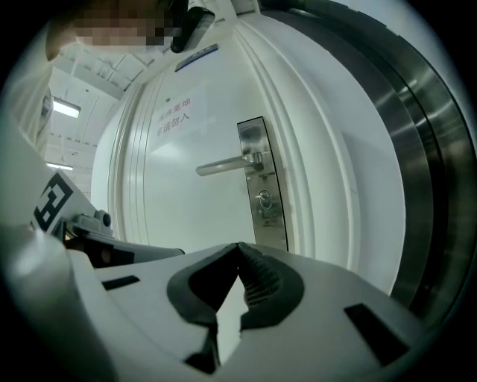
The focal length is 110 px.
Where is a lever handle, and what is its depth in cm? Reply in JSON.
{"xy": [252, 160], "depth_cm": 18.9}
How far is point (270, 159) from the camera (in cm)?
23.1
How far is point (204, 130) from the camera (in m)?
0.306
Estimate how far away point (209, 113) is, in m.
0.308
